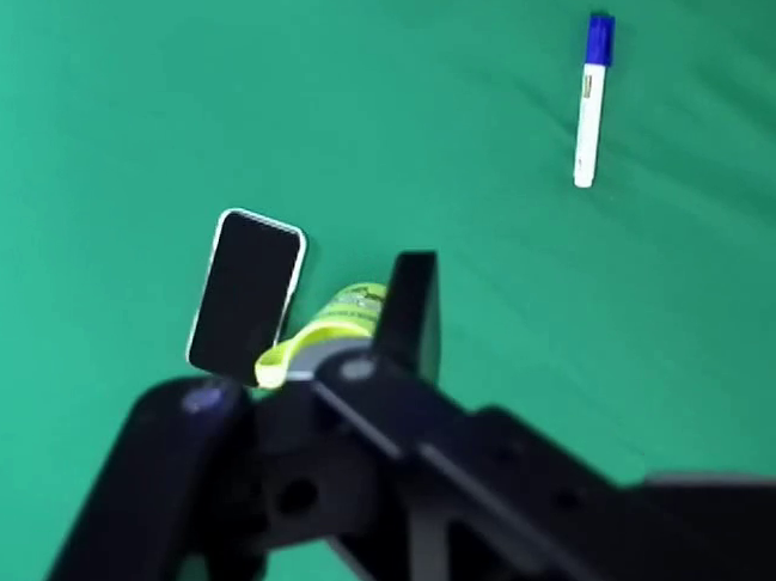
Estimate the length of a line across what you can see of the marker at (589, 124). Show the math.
Physical size ≈ 13.4 cm
Endpoints: (582, 186), (603, 14)
Size in the image = sqrt((603 - 582)^2 + (186 - 14)^2) = 173 px
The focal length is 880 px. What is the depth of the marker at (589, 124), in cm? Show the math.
Depth = focal length * physical size / size in the image = 880 * 13.4 / 173 = 68.2 cm
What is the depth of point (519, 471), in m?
0.089
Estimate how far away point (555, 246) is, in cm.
71.2
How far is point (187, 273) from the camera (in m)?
0.746
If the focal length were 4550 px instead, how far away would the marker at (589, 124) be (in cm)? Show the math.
Depth = focal length * physical size / size in the image = 4550 * 13.4 / 173 = 352.4 cm
